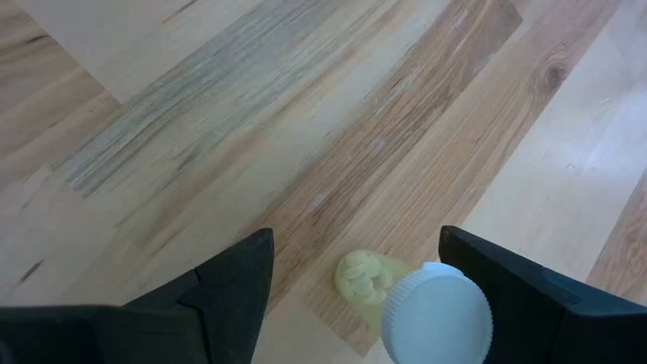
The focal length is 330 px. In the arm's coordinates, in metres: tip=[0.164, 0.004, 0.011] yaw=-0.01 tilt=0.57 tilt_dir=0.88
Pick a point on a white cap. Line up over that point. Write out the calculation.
White cap: pixel (436, 313)
Going straight down, the gripper lands at: (329, 237)
Gap right in the picture ≈ -0.006 m, after correcting for the viewing angle (in raw pixels, the point is right of the landing spot)
Gap up in the picture ≈ -0.011 m
Picture right, in the arm's axes = (cos(yaw), sin(yaw)) = (cos(-0.01), sin(-0.01)) = (1.000, -0.010)
Picture up, in the arm's axes = (-sin(yaw), cos(yaw)) = (0.010, 1.000)
Move = gap right · picture right + gap up · picture up = -0.006 · (1.000, -0.010) + (-0.011) · (0.010, 1.000) = (-0.006, -0.011) m
Goal = tip + move = (0.164, 0.004) + (-0.006, -0.011) = (0.158, -0.007) m
Distance to move = √((-0.006)² + (-0.011)²) = 0.013 m
Already lined up (within 0.02 m)? 0.013 < 0.02, so yes
